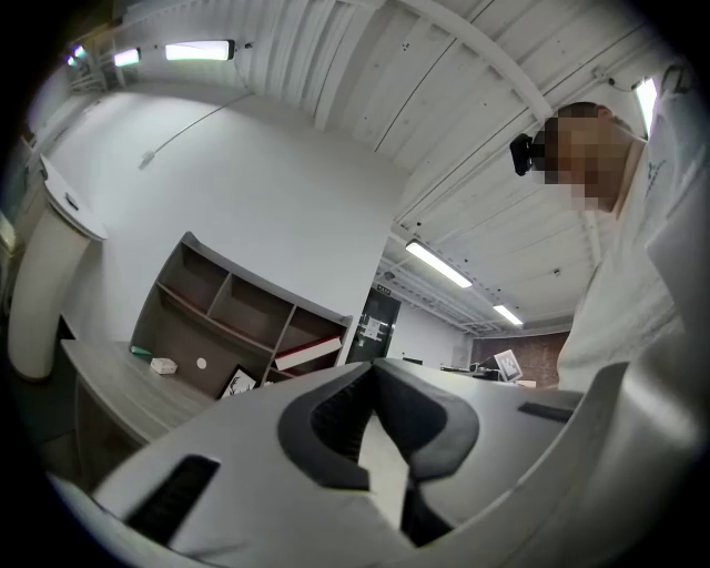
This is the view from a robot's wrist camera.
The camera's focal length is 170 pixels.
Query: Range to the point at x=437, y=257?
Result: In camera coordinates, the point at x=437, y=257 has a depth of 1.81 m.
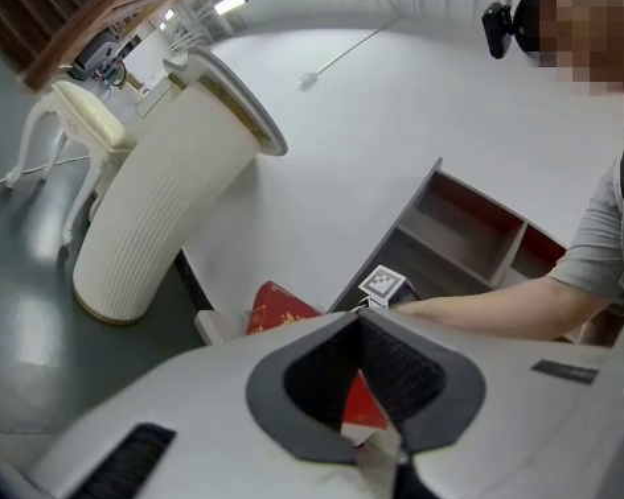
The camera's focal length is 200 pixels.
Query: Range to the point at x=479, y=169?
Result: In camera coordinates, the point at x=479, y=169 has a depth of 0.53 m.
